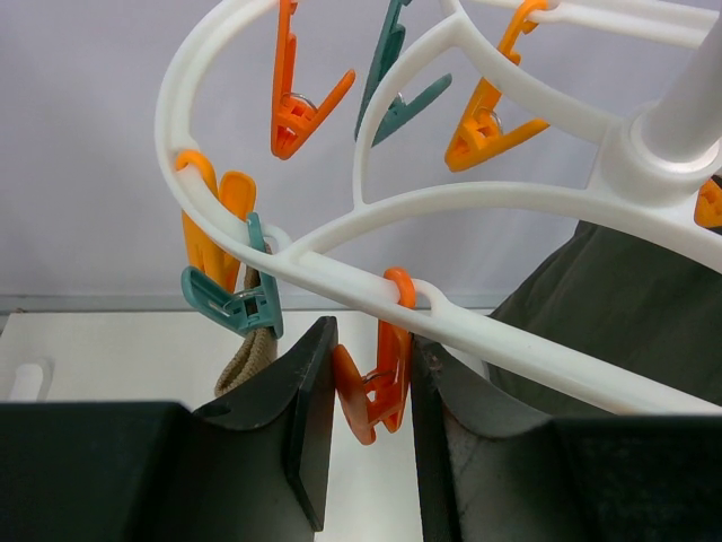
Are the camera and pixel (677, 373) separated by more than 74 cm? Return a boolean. false
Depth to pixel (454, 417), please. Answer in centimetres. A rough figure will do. 7 cm
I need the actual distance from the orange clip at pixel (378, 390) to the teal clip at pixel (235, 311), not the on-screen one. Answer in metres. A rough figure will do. 0.06 m
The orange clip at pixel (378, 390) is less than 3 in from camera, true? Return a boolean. false
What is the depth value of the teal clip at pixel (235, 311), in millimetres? 151 mm
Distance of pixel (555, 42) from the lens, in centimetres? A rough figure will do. 39 cm
